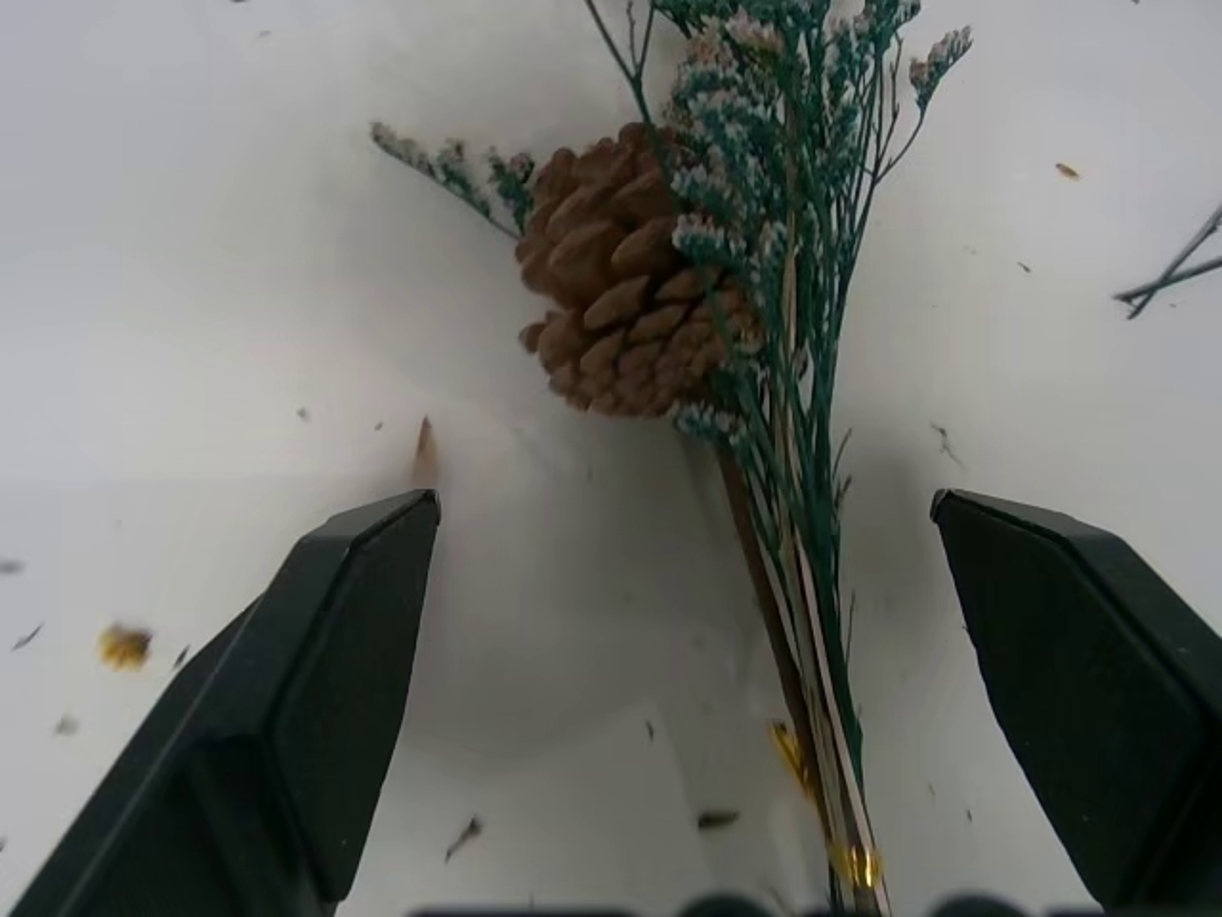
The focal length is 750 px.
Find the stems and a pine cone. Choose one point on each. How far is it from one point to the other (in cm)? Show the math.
Stems: pixel (781, 575), depth ≈ 10.7 cm
Pine cone: pixel (623, 266), depth ≈ 9.7 cm
Gap across the image ≈ 4.7 cm
Depth gap = 10.7 − 9.7 = 1.0 cm
Straight-line distance = √(gap across the image² + depth gap²) = √(4.7² + 1.0²) = 4.8 cm
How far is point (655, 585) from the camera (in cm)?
11.3
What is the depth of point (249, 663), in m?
0.06
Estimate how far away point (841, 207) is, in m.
0.11
